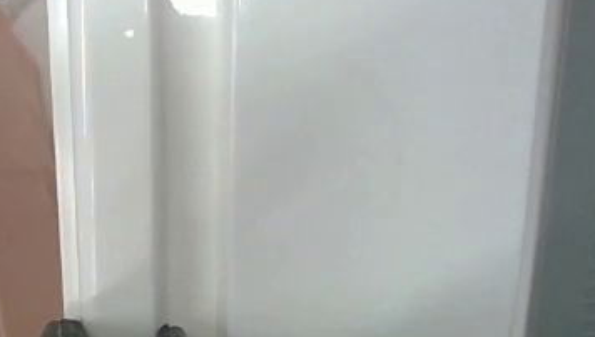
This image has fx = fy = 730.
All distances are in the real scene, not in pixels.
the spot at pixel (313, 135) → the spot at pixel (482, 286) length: 4.8 cm.
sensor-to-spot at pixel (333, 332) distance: 15.4 cm.
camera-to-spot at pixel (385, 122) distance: 14.9 cm.
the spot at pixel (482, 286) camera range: 15.9 cm.
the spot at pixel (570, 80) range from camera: 15.6 cm.
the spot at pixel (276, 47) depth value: 14.4 cm.
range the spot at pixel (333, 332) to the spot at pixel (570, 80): 6.7 cm.
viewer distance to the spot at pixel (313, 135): 14.7 cm.
